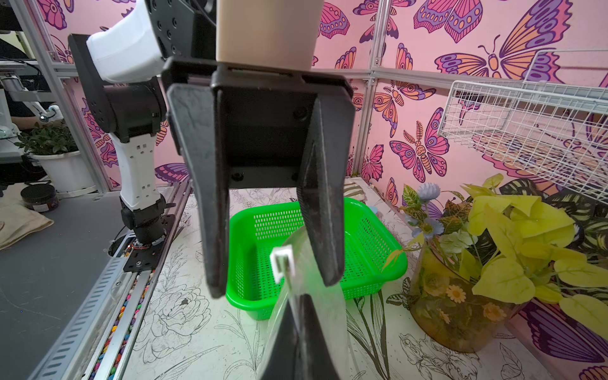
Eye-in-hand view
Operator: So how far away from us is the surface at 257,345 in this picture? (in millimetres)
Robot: It's roughly 394 mm from the lens.
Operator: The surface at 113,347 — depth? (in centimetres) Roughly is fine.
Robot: It's roughly 39 cm from the lens.
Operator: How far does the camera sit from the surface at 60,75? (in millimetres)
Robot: Around 630 mm.
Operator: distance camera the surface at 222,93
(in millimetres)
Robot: 104 mm, roughly.
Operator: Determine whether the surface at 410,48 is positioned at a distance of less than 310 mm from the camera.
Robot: No.
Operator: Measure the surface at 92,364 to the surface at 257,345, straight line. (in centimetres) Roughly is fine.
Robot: Approximately 28 cm.
